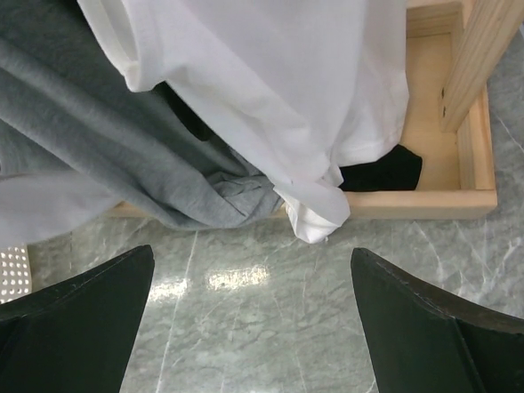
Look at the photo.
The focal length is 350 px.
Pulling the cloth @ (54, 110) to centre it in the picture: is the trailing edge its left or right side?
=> left
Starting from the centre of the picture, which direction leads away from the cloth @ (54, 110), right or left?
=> right
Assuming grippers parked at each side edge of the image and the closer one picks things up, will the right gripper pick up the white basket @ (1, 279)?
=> no
